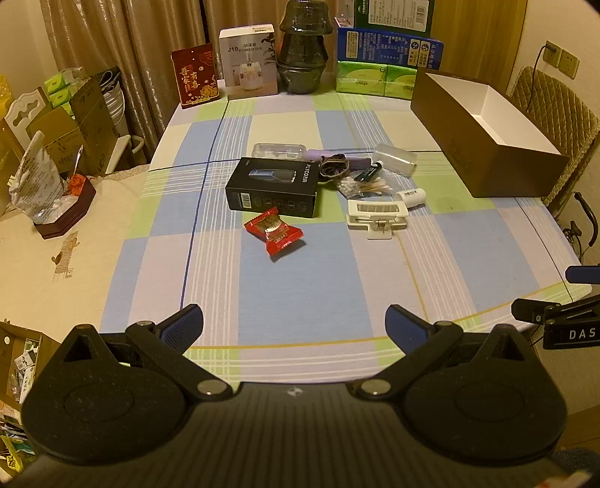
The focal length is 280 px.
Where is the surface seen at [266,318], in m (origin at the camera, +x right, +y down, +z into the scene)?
(-0.032, 0.090, 0.309)

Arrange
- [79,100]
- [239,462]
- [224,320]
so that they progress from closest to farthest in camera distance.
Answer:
[239,462] < [224,320] < [79,100]

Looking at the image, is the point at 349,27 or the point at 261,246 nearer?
the point at 261,246

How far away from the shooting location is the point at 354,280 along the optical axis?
339 millimetres

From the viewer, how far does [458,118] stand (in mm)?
431

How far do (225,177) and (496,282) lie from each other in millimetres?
468

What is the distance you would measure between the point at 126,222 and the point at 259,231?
64.9cm

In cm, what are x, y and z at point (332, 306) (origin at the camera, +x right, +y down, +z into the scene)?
(4.4, 7.8, 31.7)

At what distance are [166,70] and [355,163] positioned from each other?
5.047ft

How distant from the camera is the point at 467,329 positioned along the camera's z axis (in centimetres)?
28.5

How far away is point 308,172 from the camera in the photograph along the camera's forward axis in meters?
0.403

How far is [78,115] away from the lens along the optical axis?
81.0 cm

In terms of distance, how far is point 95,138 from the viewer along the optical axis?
967 mm

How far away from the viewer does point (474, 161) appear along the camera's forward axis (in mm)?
409

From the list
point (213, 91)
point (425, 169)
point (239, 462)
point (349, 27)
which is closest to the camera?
point (239, 462)

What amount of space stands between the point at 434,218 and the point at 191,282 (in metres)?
0.368

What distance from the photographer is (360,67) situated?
612mm

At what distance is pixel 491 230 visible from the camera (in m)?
0.382

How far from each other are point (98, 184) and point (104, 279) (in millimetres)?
499

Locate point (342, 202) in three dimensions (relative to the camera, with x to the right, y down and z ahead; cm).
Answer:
(7.4, -5.7, 42.6)

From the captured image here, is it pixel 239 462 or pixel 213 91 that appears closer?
pixel 239 462

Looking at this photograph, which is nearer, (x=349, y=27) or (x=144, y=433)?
(x=144, y=433)

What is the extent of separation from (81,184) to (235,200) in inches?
33.45
